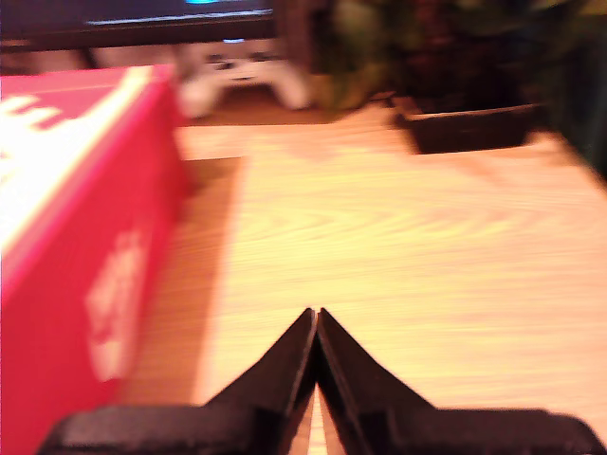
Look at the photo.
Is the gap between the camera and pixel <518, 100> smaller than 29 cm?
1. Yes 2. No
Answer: 2. No
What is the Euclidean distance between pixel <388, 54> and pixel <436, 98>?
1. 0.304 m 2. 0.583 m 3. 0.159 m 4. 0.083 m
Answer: 4. 0.083 m
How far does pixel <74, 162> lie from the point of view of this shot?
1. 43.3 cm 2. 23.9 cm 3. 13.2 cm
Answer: 2. 23.9 cm
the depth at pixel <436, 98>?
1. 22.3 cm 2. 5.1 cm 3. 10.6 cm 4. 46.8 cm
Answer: 4. 46.8 cm
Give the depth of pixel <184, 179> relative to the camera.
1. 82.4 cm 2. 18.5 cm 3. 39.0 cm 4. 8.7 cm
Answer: 3. 39.0 cm
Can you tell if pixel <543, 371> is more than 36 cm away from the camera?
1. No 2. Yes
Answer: 1. No
